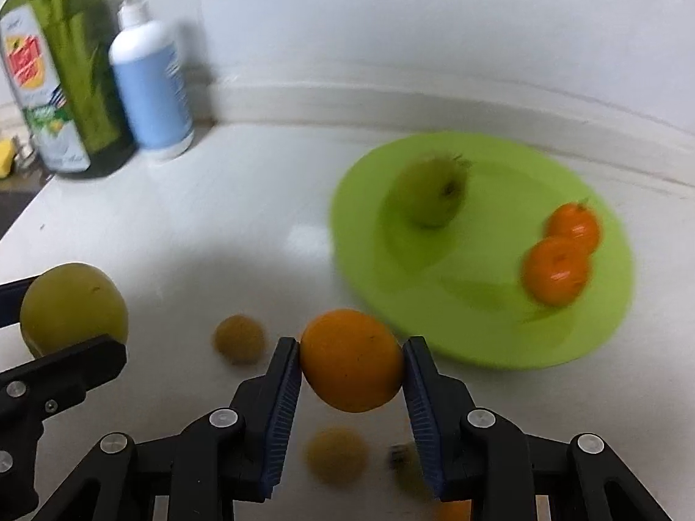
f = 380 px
object width the brown speckled fruit at pixel (x=239, y=337): 28 mm.
the brown speckled fruit at pixel (x=239, y=337) depth: 185 mm.
more distant: the green bottle or the dull yellow fruit at pixel (x=337, y=455): The green bottle.
depth to the green plate: 227 mm.
